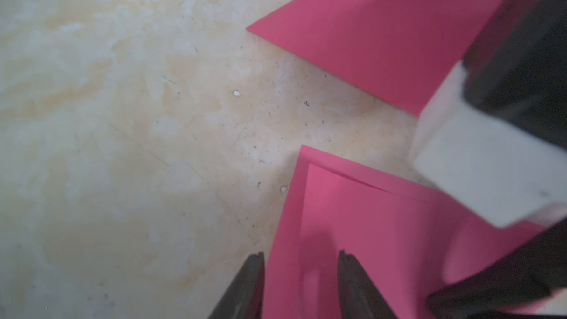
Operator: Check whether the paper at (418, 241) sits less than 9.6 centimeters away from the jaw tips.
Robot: Yes
